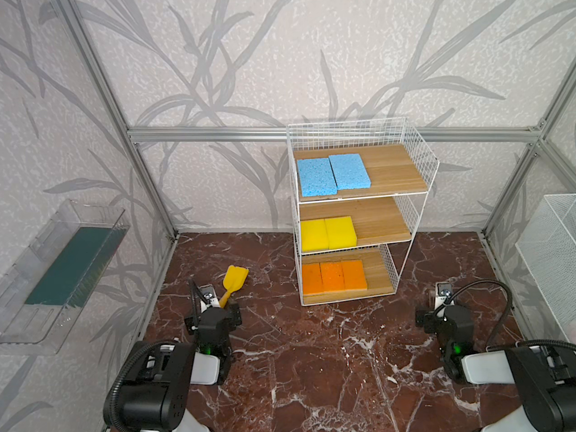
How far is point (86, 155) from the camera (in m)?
0.831
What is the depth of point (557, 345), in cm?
51.5
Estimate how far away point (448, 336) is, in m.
0.755
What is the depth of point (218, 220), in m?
1.245
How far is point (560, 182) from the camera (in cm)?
88.3
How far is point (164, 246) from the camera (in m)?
1.247
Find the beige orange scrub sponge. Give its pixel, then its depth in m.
(317, 277), 1.068 m
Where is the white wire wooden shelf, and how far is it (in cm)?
(360, 188), 74.2 cm
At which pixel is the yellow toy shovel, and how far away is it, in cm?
(235, 278), 109.2 cm
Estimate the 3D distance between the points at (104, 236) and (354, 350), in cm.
68.0
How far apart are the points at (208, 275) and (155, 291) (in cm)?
19.1
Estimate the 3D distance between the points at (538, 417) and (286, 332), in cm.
64.2
